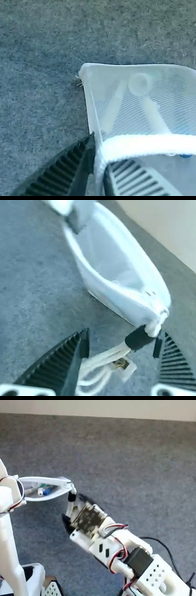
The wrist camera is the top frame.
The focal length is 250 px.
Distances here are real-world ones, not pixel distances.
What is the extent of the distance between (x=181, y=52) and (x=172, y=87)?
60 millimetres

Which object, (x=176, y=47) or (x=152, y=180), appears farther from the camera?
(x=176, y=47)

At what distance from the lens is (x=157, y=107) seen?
0.258m

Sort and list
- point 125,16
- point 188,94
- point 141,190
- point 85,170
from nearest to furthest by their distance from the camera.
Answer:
point 141,190 < point 85,170 < point 188,94 < point 125,16

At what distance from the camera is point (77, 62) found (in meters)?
0.299

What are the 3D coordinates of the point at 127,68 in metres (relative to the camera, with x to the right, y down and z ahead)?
(0.035, -0.035, 0.292)

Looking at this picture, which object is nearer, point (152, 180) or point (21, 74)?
point (152, 180)

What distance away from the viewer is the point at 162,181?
95 millimetres

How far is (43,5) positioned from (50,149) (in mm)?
176

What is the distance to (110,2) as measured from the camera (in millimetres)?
317

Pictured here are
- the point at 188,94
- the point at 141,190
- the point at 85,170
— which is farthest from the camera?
the point at 188,94

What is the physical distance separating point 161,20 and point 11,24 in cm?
18.4

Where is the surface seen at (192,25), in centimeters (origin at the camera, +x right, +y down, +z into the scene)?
(11.8, -9.1, 31.3)

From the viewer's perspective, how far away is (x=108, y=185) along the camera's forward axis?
4.10 inches

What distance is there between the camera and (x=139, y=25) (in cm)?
31.1

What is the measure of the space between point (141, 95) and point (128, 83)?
20 millimetres

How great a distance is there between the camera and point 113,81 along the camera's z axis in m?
0.277

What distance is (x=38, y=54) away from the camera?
300mm

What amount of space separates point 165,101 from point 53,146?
0.431 ft

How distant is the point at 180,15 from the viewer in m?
0.315

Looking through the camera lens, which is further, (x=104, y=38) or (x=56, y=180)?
(x=104, y=38)

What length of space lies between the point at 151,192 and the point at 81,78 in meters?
0.211

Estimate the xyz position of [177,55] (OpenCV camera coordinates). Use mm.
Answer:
(96, -52, 303)
